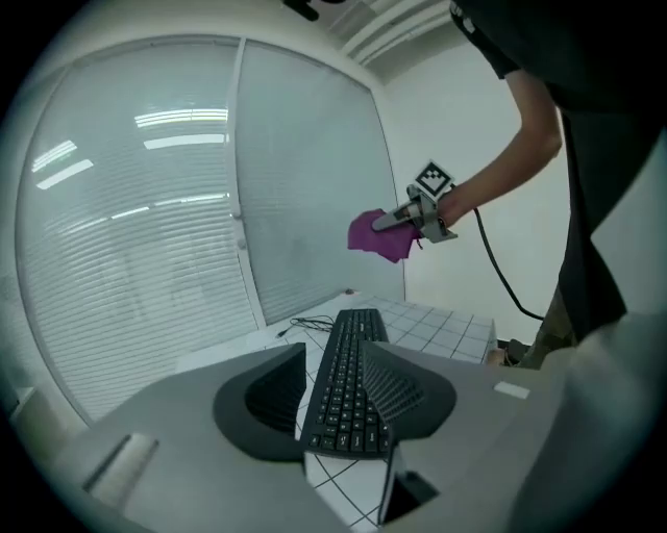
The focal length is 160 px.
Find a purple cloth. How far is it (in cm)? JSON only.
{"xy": [392, 243], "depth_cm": 35.2}
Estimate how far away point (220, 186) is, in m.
0.467
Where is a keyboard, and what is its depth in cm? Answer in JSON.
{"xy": [350, 411], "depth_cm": 19.1}
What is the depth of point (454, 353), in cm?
27.2
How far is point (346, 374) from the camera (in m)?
0.271
